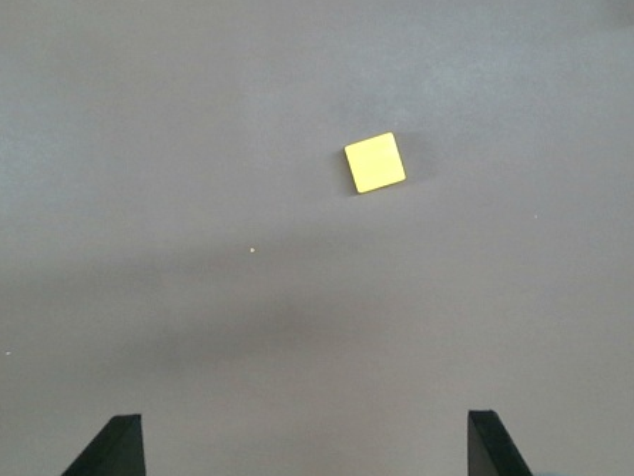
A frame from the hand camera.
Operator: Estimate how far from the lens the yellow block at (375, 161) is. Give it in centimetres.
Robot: Estimated at 55.6 cm.
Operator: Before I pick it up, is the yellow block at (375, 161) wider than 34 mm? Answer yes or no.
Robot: yes
